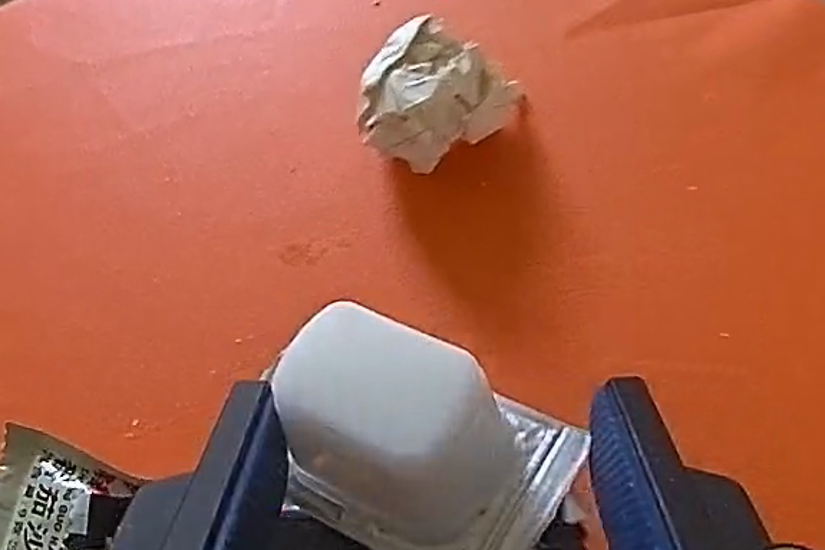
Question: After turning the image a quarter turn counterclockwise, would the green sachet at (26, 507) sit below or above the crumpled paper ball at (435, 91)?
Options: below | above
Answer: below

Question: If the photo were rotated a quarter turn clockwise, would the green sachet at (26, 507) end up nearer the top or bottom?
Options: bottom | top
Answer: top

